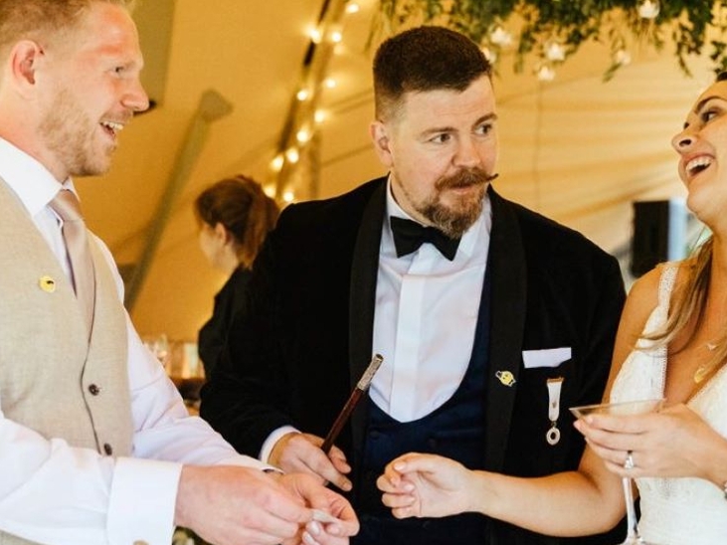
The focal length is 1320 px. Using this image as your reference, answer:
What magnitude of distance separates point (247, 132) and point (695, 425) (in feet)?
18.2

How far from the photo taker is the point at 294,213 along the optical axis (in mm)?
2939

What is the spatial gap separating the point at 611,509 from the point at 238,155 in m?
5.13

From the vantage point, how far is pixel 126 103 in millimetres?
2265

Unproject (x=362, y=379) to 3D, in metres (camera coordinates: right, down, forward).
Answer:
(0.00, 0.19, 2.36)

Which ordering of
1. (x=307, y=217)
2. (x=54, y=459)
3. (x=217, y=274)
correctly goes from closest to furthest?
(x=54, y=459) → (x=307, y=217) → (x=217, y=274)

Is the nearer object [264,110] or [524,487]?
[524,487]

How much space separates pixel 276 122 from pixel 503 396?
522 centimetres

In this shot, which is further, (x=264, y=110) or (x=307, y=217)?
(x=264, y=110)

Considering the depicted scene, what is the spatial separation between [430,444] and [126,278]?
13.6ft

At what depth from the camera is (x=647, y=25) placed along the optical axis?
17.2 ft

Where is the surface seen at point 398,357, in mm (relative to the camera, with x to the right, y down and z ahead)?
(72, 176, 2725)

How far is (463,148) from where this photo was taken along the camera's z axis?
8.99 ft

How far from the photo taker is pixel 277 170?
7.78m

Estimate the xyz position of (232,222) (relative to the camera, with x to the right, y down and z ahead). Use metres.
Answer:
(-0.55, -0.21, 5.51)

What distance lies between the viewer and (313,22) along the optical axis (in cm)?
751

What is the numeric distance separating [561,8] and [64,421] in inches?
142

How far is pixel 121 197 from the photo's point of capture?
632 cm

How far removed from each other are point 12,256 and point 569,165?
6909 mm

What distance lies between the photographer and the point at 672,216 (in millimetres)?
8457

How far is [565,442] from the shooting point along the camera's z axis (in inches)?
106

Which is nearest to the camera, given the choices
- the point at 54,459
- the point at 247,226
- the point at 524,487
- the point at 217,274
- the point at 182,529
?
the point at 54,459
